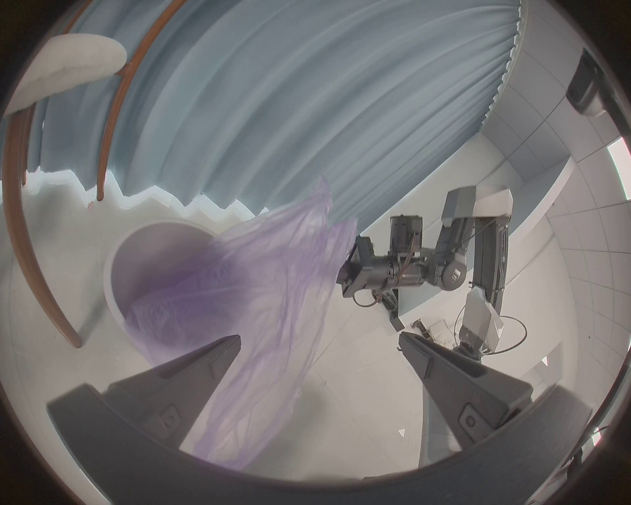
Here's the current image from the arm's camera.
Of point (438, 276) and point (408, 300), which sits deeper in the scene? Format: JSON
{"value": "point (408, 300)"}
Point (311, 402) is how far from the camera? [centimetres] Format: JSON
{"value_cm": 43.9}
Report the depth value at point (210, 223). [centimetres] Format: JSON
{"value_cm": 61.0}
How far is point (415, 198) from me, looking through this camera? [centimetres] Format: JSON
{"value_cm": 224.9}
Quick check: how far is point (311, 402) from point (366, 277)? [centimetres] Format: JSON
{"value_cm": 48.9}
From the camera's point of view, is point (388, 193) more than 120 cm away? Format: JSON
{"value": true}
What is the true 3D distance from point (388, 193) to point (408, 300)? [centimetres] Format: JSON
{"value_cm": 119.6}
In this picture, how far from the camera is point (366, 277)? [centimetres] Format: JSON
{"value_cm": 25.1}
